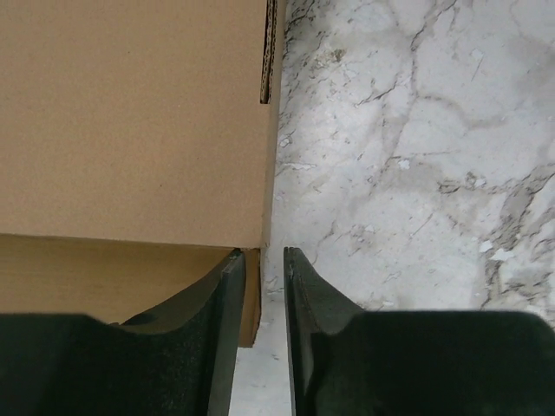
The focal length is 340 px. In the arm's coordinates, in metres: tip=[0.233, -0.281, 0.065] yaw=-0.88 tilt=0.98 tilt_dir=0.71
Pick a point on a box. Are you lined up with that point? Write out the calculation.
Box: at (140, 107)
Spot straight below the gripper: (270, 253)
Error right in the image ≈ -0.051 m
Error up in the image ≈ 0.061 m
Image right, in the arm's axes = (cos(yaw), sin(yaw)) = (cos(-0.88), sin(-0.88)) = (0.637, -0.771)
Image up, in the arm's axes = (-sin(yaw), cos(yaw)) = (0.771, 0.637)
Move = error right · image right + error up · image up = -0.051 · (0.637, -0.771) + 0.061 · (0.771, 0.637) = (0.015, 0.078) m
New position = tip + move = (0.233, -0.281) + (0.015, 0.078) = (0.248, -0.203) m
Distance to move = √(0.015² + 0.078²) = 0.079 m
Lined up (within 0.02 m)? 0.079 ≥ 0.02, so no
